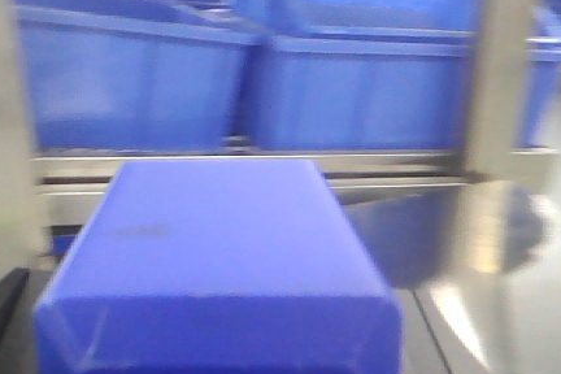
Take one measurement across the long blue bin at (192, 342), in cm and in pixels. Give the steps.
Actual size ≈ 4.2 cm
Edges: (38, 342), (399, 342)
Size in the image = 399 - 38 = 361 px
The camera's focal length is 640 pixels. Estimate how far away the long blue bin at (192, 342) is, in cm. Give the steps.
Depth = focal length × actual size / size in the image = 640 × 4.2 / 361 = 7.4 cm
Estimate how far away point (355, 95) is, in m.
0.87
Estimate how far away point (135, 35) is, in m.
0.77
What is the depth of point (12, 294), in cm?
10.7
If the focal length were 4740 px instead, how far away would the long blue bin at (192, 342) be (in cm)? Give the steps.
Depth = focal length × actual size / size in the image = 4740 × 4.2 / 361 = 55.1 cm
